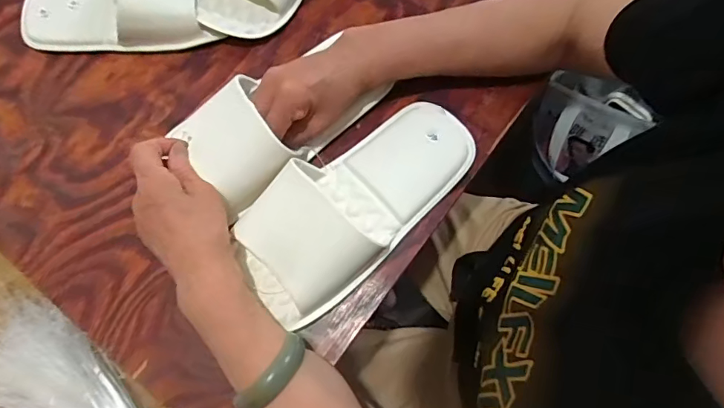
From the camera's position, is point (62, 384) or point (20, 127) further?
point (20, 127)

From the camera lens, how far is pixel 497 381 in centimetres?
31.6

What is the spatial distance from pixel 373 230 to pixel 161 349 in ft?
0.676

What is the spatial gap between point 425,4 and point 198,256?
0.343m

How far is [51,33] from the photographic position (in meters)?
0.486

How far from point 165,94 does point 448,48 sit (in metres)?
0.280

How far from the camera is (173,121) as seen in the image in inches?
18.44

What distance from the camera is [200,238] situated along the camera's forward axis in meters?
0.345

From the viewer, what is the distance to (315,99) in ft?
1.269

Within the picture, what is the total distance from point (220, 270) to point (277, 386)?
9.4 centimetres

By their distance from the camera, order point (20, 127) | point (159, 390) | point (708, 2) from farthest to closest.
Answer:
point (20, 127) → point (159, 390) → point (708, 2)

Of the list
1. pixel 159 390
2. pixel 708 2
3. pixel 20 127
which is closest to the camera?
pixel 708 2

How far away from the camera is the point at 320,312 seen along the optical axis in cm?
39.3

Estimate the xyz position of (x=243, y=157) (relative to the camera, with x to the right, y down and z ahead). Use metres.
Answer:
(-0.097, -0.039, 0.390)

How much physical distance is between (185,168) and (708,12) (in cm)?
40.4

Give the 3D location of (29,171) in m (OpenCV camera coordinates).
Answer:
(-0.321, -0.031, 0.454)

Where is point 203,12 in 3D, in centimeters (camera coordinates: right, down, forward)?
(-15.7, -19.0, 46.9)

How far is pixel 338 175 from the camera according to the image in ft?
1.388

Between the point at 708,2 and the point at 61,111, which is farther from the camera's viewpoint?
the point at 61,111

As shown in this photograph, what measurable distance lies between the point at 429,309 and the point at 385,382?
12.3 cm

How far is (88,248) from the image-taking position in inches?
16.82

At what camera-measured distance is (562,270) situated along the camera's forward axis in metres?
0.308
